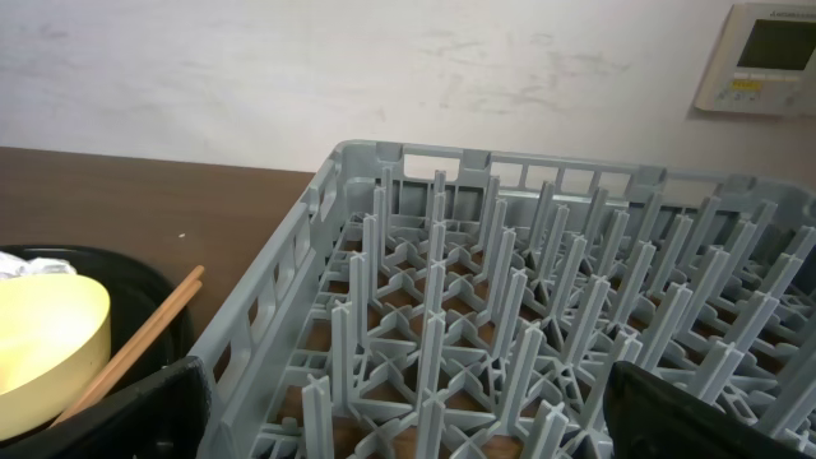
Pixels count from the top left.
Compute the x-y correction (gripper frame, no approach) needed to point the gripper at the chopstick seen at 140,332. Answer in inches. 7.5 inches left, 4.7 inches down
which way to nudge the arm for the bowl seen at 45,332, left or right left
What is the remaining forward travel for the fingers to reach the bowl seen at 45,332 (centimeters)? 16.9 centimeters
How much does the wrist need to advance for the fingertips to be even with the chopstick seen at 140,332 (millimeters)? 163 millimeters
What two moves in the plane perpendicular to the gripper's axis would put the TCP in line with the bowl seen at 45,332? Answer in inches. 10.5 inches left, 4.9 inches down
